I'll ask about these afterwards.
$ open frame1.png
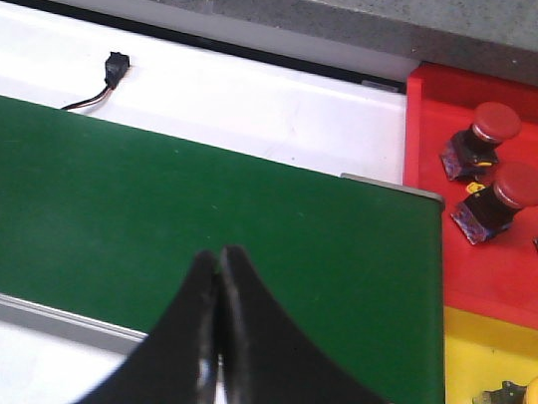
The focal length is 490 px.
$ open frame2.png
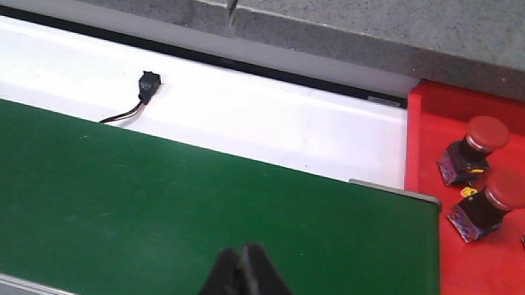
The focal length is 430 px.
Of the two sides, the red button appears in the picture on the right.
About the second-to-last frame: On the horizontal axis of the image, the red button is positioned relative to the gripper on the right.
